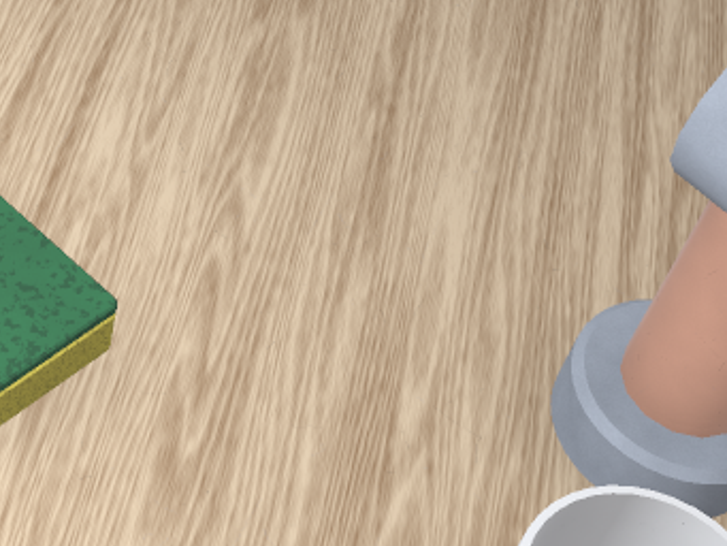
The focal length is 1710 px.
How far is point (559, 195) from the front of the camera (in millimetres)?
807

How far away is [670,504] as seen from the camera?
1.902ft

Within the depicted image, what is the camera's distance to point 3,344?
2.115 ft

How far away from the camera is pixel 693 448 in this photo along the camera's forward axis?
0.68 metres

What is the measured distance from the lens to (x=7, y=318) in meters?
0.65

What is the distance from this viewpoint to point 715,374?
65.7 cm

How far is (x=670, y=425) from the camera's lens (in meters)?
0.68

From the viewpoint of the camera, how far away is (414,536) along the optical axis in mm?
669
